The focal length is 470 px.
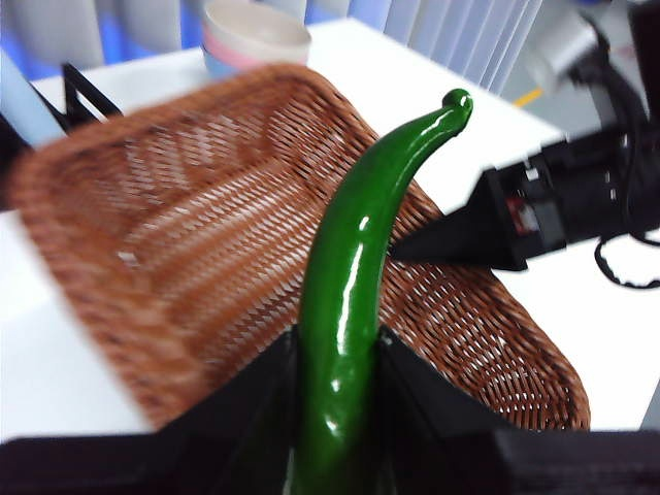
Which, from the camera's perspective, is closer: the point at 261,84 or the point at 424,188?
the point at 261,84

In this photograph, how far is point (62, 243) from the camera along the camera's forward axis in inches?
9.30

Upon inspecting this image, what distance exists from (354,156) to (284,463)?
27.2cm

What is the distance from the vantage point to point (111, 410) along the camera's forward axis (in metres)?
0.353

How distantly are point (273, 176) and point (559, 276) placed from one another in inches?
15.41

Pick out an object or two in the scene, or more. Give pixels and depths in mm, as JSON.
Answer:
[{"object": "cucumber", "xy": [357, 279], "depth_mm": 120}]

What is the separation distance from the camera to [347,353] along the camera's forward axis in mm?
113

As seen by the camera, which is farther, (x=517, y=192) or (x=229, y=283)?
(x=229, y=283)

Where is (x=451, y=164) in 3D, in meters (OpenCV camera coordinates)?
(0.169, -0.125, 0.699)

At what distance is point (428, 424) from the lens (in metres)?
0.082

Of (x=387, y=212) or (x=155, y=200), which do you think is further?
(x=155, y=200)

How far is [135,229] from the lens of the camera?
31.0 centimetres

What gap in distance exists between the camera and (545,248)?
26.2cm

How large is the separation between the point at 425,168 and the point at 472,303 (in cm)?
39.1

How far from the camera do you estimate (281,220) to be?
1.153 feet

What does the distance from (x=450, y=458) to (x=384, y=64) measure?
0.917m

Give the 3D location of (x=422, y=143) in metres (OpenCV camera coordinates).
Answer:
(0.027, -0.033, 0.149)

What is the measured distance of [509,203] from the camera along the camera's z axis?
10.44 inches
